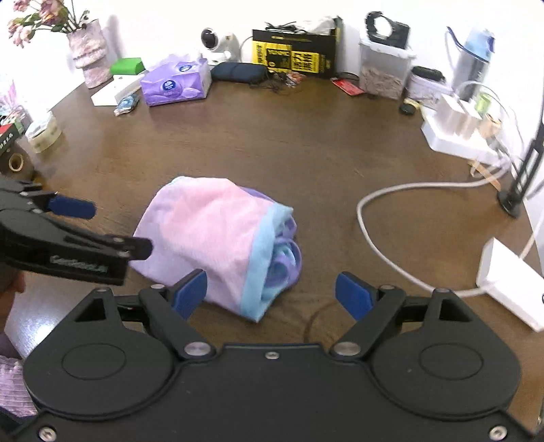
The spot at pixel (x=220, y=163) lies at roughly 34.3cm from the camera.
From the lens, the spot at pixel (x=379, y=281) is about 23.8cm away.
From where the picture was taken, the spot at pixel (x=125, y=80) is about 51.6cm away.
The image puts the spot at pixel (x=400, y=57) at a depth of 37.6cm.
